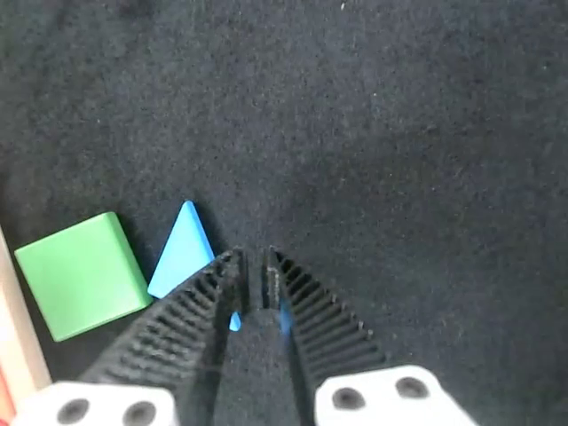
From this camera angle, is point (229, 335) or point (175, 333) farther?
point (229, 335)

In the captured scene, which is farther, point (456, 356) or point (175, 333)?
point (456, 356)

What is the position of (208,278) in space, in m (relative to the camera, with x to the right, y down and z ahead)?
(-0.020, 0.020, 0.114)

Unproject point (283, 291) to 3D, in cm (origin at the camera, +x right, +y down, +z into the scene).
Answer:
(0.1, 2.2, 10.7)

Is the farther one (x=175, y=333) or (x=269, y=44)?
(x=269, y=44)

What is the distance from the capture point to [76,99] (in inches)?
5.74

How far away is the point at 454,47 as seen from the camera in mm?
136

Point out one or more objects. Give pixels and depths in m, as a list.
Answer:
- green square (80, 274): 0.142 m
- light blue triangle (183, 248): 0.140 m

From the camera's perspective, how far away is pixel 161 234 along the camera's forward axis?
0.487 feet

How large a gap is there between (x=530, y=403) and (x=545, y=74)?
0.382 feet

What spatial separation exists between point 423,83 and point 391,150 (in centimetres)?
2.5

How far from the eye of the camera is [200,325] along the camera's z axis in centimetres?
9.5

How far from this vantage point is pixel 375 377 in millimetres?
79

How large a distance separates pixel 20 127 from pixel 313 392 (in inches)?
5.49

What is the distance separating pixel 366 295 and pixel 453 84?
79 millimetres

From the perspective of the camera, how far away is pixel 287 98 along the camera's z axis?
0.14 metres

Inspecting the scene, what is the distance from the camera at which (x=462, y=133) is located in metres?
0.14

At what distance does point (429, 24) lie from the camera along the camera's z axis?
0.446ft
